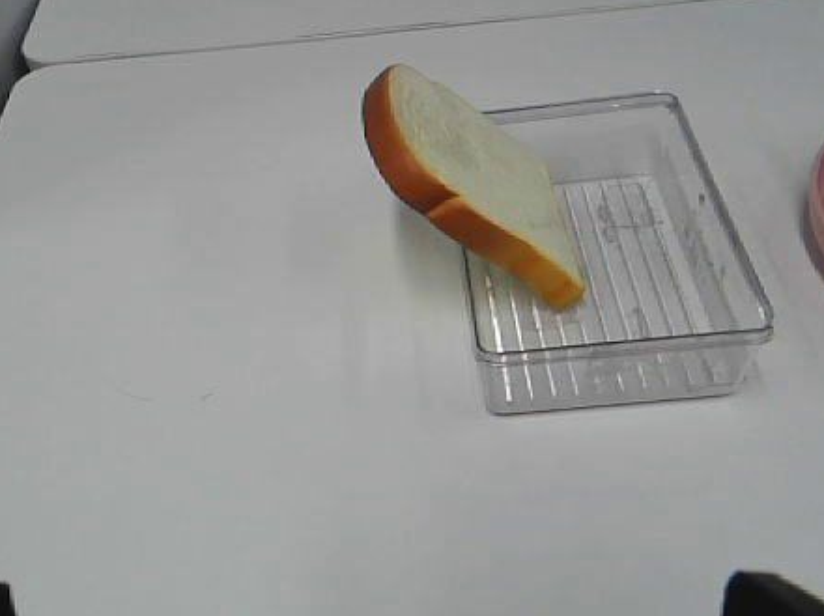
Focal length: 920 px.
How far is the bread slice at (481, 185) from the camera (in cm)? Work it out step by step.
Real span ≈ 13.8 cm
Endpoints: (363, 100), (576, 255)
Span in the image = √((576 − 363)² + (255 − 100)²) = 263 px
Distance = focal length × real span ÷ span in the image = 920 × 13.8 ÷ 263 = 48.3 cm
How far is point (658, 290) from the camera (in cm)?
49.2
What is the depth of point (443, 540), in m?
0.41
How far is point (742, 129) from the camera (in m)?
0.57
